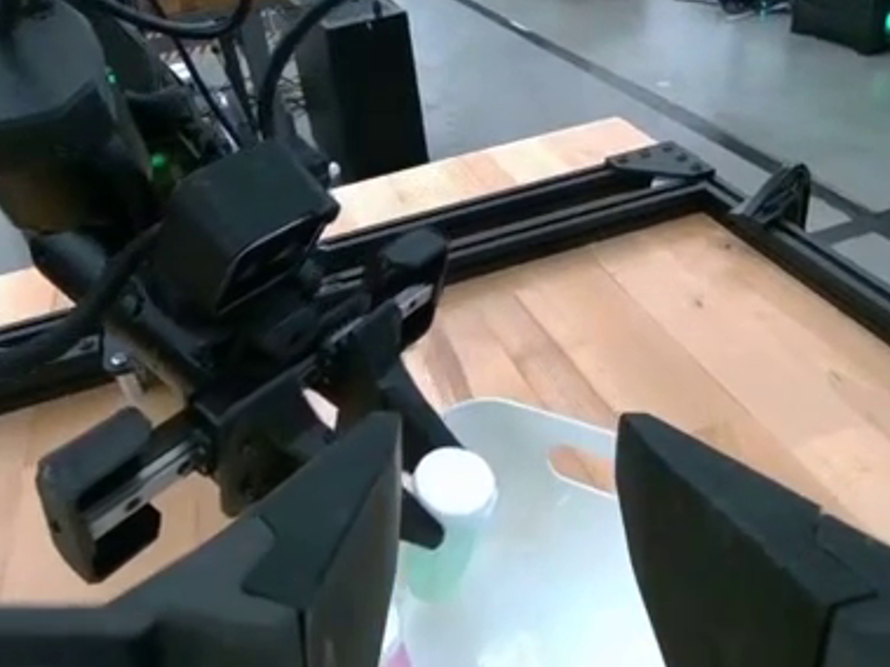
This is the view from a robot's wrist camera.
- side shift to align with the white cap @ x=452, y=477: left by 8 mm
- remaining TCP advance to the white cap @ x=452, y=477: 129 mm
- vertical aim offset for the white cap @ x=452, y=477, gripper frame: down by 87 mm
